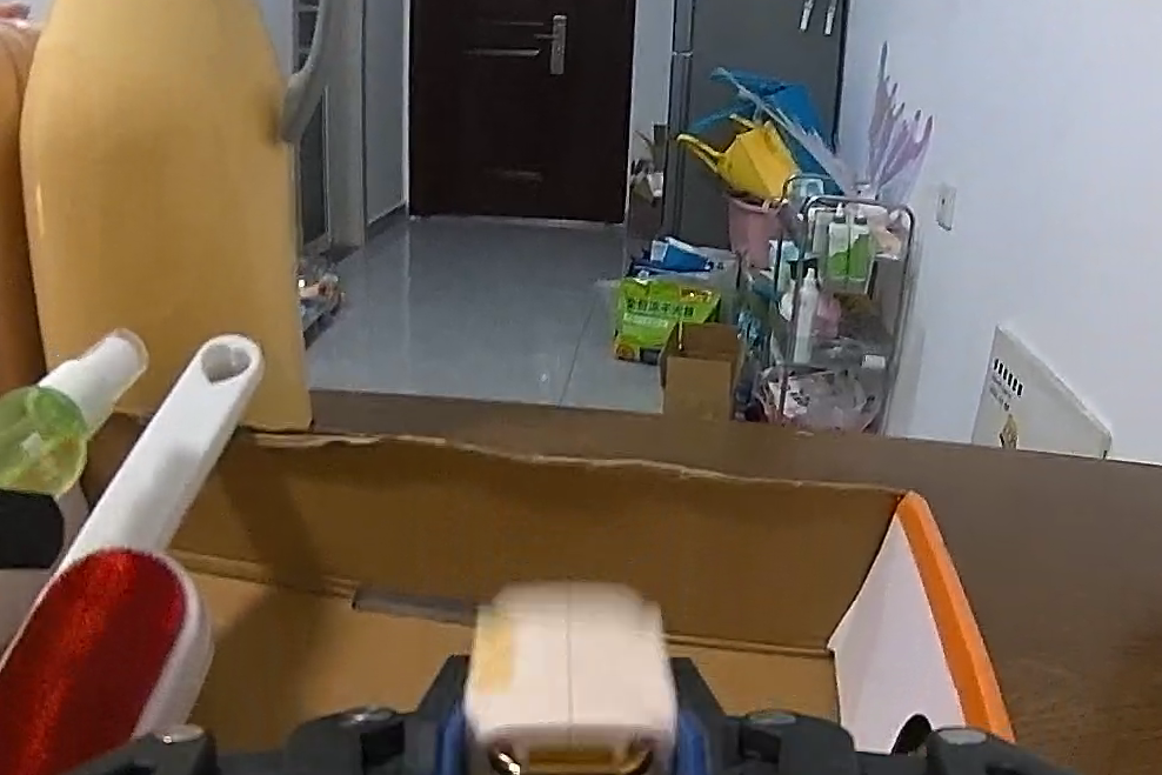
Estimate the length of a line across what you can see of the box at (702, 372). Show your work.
Physical size ≈ 18.8 cm
Edges: (660, 372), (740, 372)
Size in the image = 740 - 660 = 80 px
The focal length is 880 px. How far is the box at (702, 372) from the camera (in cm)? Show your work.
Distance = focal length · physical size / size in the image = 880 · 18.8 / 80 = 206.8 cm
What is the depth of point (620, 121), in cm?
427.3
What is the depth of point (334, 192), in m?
3.78
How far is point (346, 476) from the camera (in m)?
0.30
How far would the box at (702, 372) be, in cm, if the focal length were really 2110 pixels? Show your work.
Distance = focal length · physical size / size in the image = 2110 · 18.8 / 80 = 495.9 cm
